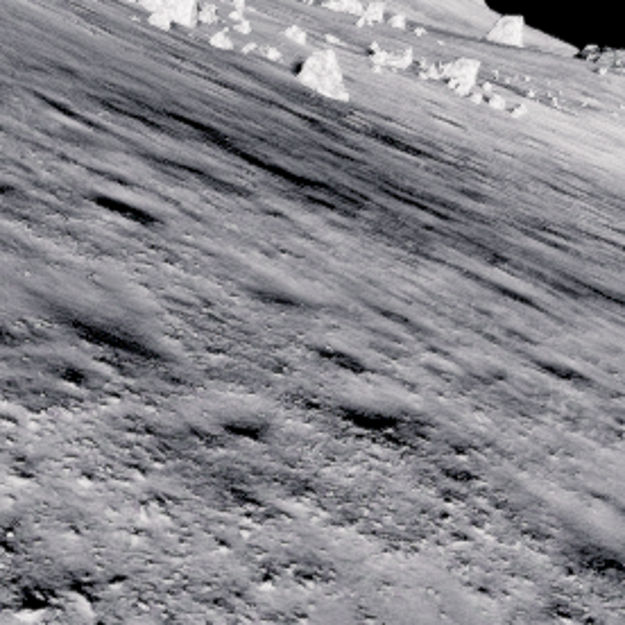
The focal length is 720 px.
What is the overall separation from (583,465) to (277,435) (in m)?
3.52

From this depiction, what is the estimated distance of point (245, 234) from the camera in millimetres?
9429

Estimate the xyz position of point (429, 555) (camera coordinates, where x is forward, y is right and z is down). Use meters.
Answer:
(4.80, 0.80, 1.68)

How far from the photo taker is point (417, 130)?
84.7 ft

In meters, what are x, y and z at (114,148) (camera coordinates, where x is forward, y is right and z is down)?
(10.47, -2.75, -2.18)

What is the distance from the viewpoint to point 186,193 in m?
9.96

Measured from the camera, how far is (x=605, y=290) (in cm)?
1568

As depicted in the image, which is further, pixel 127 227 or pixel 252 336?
pixel 127 227

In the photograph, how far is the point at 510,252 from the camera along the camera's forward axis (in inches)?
598

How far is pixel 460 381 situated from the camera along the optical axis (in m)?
7.89

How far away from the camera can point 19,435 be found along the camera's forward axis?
428 cm

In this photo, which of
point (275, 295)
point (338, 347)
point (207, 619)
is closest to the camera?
point (207, 619)

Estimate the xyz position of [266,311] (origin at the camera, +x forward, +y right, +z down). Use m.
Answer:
(7.49, -0.48, 0.03)

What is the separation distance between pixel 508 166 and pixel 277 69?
8535 millimetres

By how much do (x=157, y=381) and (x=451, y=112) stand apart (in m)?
29.5

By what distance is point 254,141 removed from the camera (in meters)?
14.7

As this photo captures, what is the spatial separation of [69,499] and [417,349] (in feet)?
16.5

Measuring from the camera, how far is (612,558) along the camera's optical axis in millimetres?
5751

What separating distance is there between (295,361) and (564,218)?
56.7 ft

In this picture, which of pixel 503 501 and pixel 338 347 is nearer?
pixel 503 501

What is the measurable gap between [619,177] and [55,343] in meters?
33.2

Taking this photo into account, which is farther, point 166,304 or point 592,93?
point 592,93

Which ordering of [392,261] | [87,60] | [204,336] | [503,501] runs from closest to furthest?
[503,501] → [204,336] → [392,261] → [87,60]
